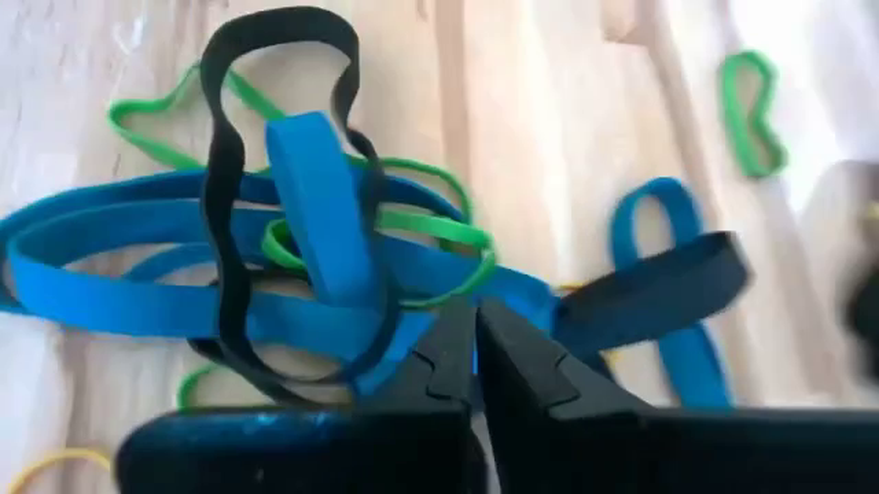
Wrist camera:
tool-frame move to the blue strip at (688, 351) ... right: 0.09 metres; down: 0.04 metres; forward: 0.05 metres
